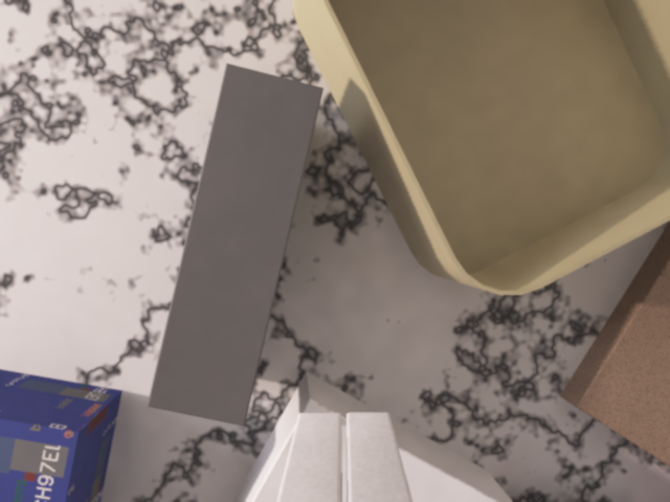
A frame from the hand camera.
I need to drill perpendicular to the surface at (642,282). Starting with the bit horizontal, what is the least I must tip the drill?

About 0°.

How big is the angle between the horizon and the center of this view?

About 85°.

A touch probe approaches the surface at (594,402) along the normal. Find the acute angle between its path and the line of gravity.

About 0°.

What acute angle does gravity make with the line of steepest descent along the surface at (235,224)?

About 90°.

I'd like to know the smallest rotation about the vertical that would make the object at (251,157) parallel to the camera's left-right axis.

About 77°.

